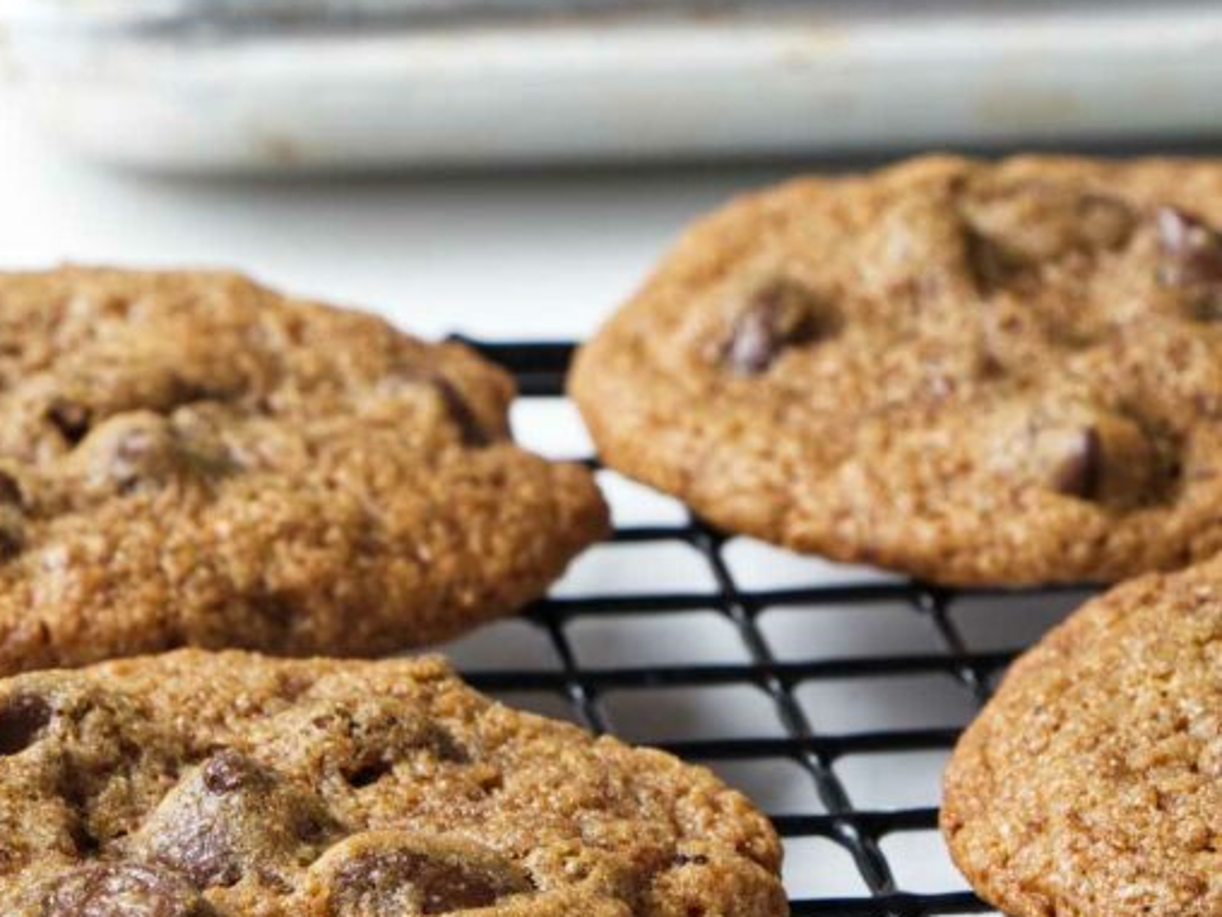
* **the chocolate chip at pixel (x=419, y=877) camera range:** 0.365 metres.
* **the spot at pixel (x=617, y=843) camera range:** 0.375 metres.
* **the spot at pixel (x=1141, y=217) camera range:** 0.455 metres.
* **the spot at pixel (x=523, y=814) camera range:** 0.378 metres.
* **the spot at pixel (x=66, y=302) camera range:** 0.441 metres.
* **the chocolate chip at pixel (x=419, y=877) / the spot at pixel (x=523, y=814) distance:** 0.015 metres.
